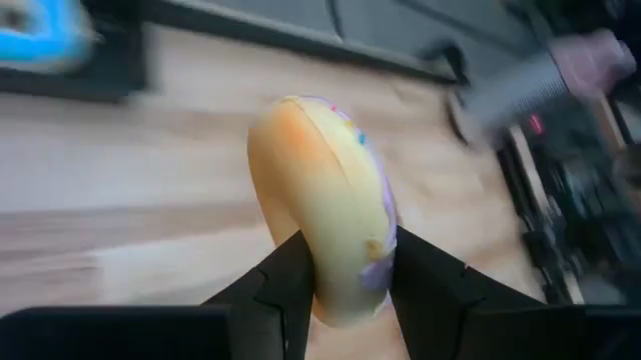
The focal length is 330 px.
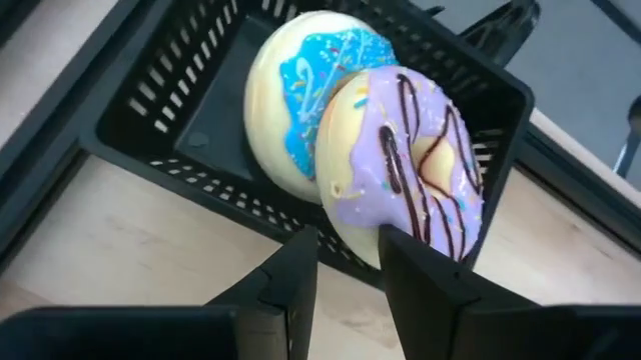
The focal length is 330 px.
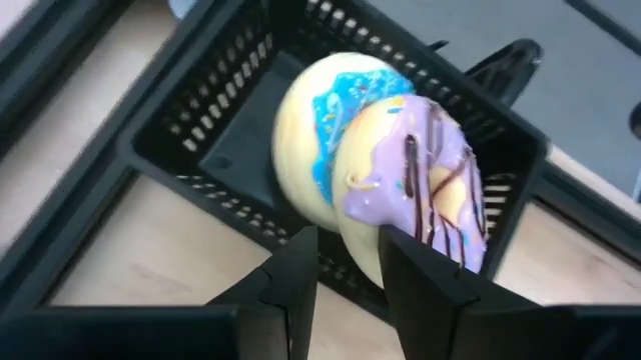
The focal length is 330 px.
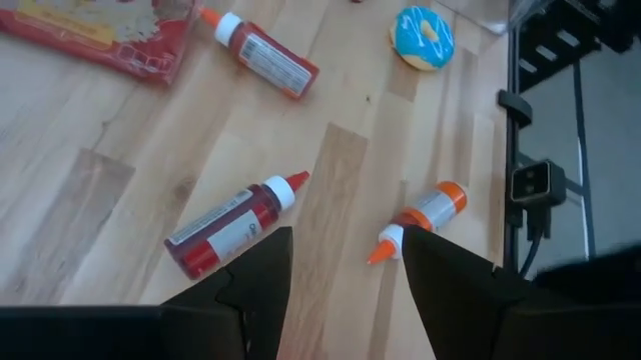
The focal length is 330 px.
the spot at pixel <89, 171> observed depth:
23.3 centimeters
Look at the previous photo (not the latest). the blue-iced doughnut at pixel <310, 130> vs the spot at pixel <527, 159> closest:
the blue-iced doughnut at pixel <310, 130>
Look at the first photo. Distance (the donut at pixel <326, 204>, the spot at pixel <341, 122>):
2.4 centimeters
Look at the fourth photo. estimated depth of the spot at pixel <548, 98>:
211.6 centimeters
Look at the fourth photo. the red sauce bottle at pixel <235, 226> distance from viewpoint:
22.6 centimeters
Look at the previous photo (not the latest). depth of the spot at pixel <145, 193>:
16.5 centimeters
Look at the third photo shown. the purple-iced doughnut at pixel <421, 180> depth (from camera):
10.6 centimeters
